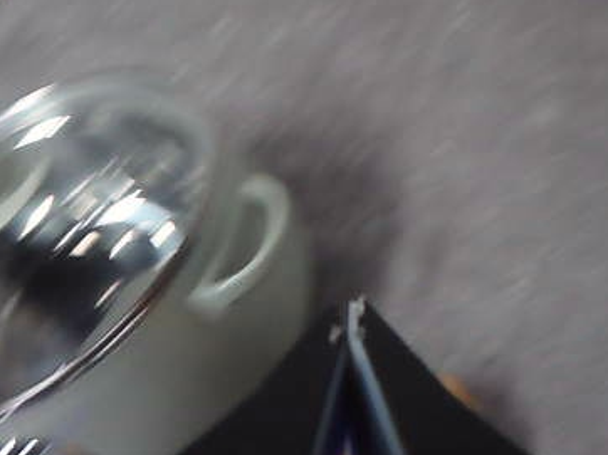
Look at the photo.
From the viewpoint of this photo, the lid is 50.6 centimetres away.
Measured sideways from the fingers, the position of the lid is 20.5 centimetres to the left.
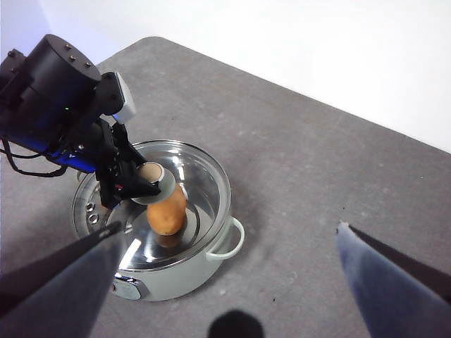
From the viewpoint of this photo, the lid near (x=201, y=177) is 56.1 centimetres away.
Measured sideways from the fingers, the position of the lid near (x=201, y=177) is 5.2 centimetres to the left.
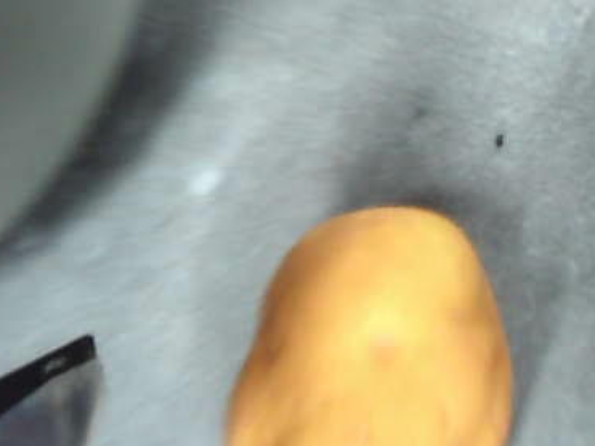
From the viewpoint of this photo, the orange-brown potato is 12.3 centimetres away.
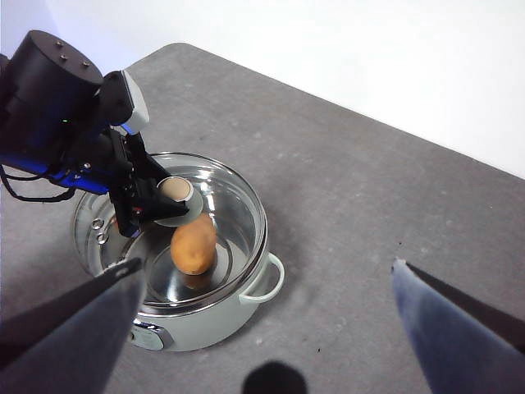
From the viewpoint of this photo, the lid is 56.2 centimetres away.
